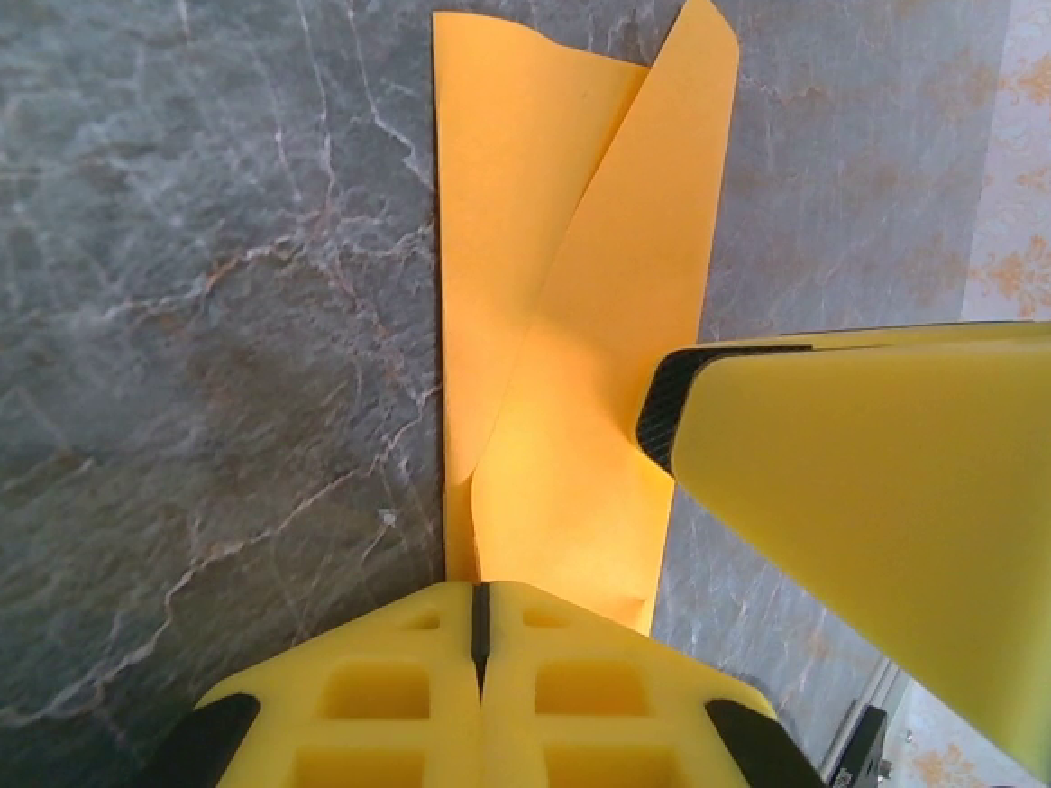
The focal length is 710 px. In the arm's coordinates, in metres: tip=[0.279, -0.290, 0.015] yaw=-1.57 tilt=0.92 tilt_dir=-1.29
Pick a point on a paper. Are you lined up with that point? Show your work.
Paper: pixel (581, 161)
Where the gripper would land, going straight down: (450, 606)
Gap right in the image ≈ 0.030 m
Gap up in the image ≈ 0.059 m
Image right, in the arm's axes = (cos(yaw), sin(yaw)) = (cos(-1.57), sin(-1.57)) = (0.001, -1.000)
Image up, in the arm's axes = (-sin(yaw), cos(yaw)) = (1.000, 0.001)
Move = gap right × image right + gap up × image up = 0.030 × (0.001, -1.000) + 0.059 × (1.000, 0.001) = (0.059, -0.030) m
Goal = tip + move = (0.279, -0.290) + (0.059, -0.030) = (0.338, -0.320) m
Length of the move = √(0.059² + (-0.030)²) = 0.066 m
Lined up (within 0.02 m)? 0.066 ≥ 0.02, so no
